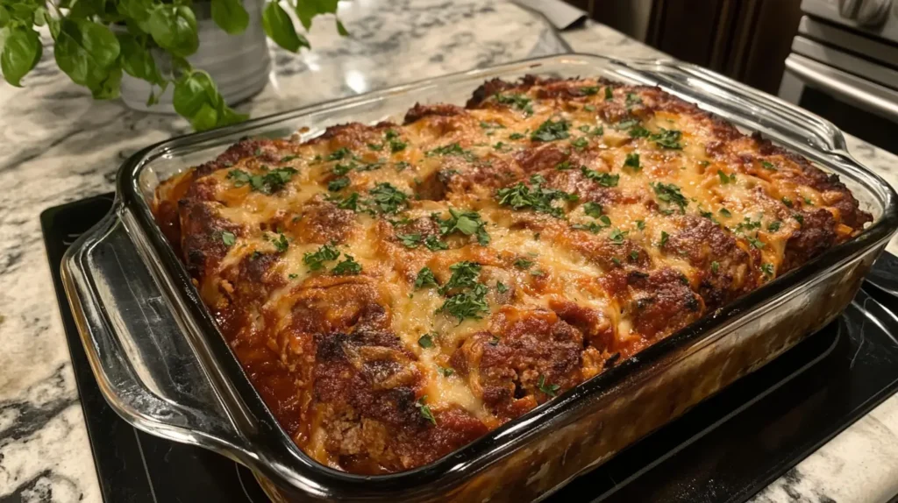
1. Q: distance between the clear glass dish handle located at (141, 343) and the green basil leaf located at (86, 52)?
21.0 centimeters
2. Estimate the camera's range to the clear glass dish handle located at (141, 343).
43.9 centimeters
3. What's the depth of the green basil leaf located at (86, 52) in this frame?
56.7 centimeters
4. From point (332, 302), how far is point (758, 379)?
20.7 centimeters
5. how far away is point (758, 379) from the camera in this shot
48.4 centimeters
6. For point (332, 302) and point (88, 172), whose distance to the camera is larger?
point (88, 172)
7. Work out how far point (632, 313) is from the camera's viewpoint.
45.2 centimeters
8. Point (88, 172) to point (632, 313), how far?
37.2 centimeters
